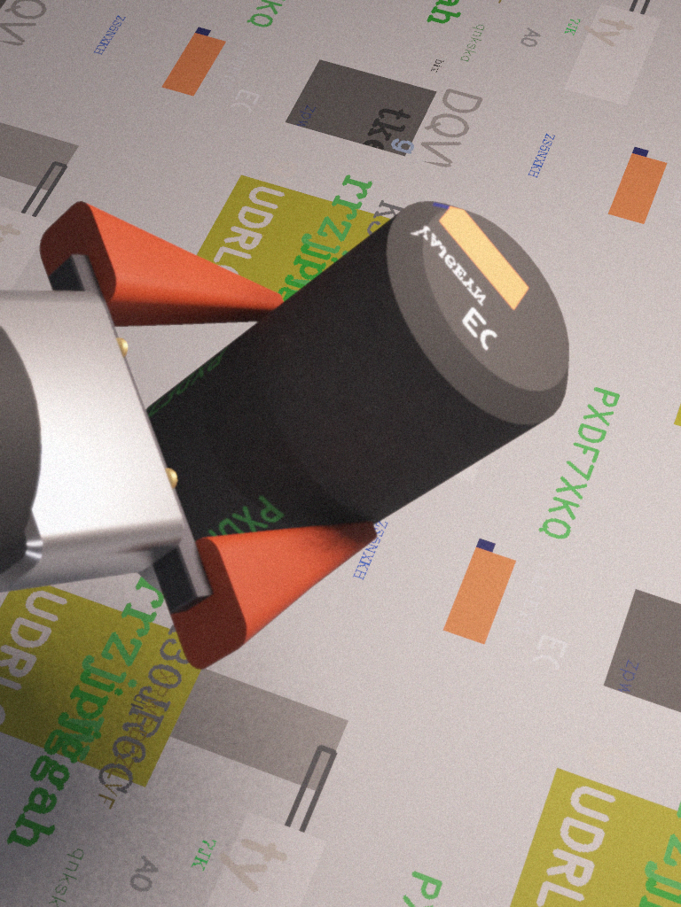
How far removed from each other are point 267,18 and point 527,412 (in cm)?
41.2

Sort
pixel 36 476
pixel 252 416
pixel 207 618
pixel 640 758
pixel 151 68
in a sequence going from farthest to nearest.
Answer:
pixel 151 68 > pixel 640 758 > pixel 252 416 > pixel 207 618 > pixel 36 476

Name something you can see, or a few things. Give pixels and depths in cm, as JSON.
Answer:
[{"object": "jar", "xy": [369, 382], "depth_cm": 38.4}]

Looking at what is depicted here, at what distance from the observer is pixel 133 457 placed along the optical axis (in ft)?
1.19

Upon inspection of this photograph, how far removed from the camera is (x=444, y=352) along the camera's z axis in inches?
14.71

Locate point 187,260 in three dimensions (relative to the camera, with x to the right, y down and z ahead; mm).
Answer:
(-39, -49, 411)

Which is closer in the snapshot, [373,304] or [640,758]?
[373,304]

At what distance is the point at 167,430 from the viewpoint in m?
0.43

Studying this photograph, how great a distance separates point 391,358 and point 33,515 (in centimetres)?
9.4

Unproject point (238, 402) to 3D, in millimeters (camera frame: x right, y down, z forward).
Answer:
(-26, -13, 411)

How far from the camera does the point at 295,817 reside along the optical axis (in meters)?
0.55

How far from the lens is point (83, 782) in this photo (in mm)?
552

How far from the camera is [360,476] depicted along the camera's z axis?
1.317ft

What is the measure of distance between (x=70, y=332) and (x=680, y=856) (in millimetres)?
291

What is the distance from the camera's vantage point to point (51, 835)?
0.54 m

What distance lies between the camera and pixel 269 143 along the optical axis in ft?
2.31

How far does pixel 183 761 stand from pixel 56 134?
297 millimetres
